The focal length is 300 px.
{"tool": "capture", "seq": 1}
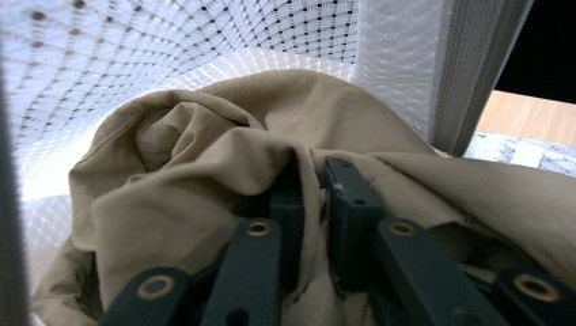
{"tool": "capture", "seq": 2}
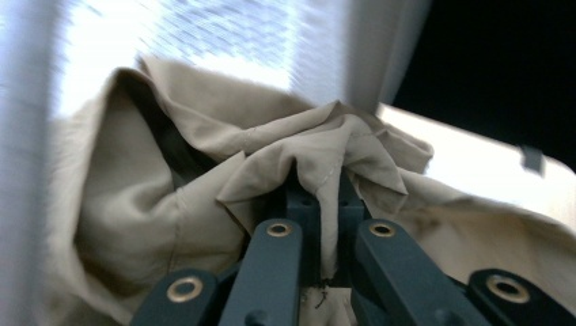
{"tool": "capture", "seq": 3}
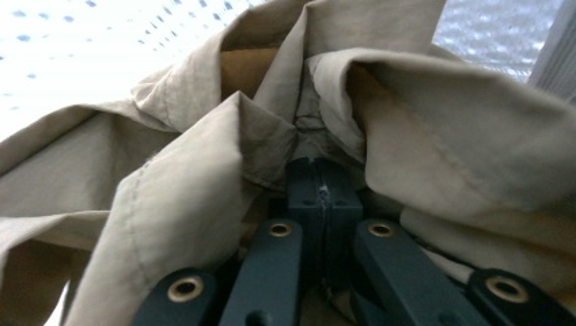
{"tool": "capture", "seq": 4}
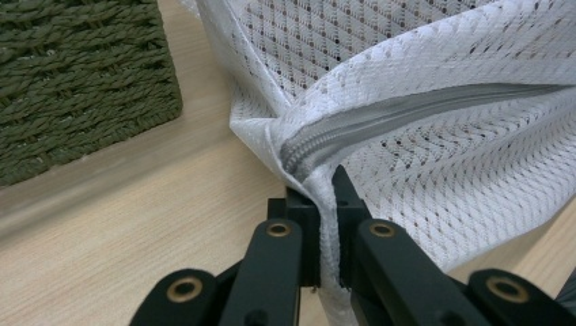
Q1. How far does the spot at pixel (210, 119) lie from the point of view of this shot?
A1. about 212 mm

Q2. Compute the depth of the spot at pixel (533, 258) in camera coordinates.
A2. about 180 mm

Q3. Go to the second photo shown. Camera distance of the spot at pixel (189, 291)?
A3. about 56 mm

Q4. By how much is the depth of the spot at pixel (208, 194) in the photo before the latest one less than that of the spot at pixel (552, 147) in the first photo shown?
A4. 197 mm

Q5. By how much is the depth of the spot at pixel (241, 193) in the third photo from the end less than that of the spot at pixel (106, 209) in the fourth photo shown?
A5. 73 mm

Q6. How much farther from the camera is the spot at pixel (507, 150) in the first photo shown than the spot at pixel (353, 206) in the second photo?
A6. 189 mm

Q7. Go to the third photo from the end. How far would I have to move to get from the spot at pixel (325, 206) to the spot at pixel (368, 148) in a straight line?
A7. about 29 mm

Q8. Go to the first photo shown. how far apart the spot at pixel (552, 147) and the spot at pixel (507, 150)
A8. about 36 mm

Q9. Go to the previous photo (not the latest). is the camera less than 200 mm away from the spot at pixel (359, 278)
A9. yes

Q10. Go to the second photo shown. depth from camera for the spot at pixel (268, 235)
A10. about 67 mm

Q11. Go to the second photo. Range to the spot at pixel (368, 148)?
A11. about 95 mm

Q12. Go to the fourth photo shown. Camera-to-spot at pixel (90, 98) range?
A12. about 155 mm

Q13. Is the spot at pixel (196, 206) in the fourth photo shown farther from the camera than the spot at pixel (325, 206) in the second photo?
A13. yes

